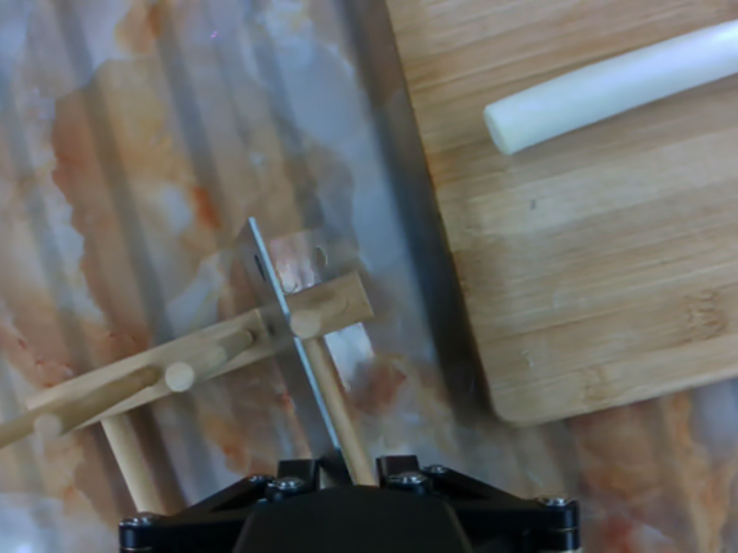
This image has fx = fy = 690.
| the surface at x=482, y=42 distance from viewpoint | 11 in |
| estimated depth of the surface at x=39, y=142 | 12 in |
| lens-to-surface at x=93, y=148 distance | 12 in |
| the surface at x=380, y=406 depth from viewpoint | 12 in |
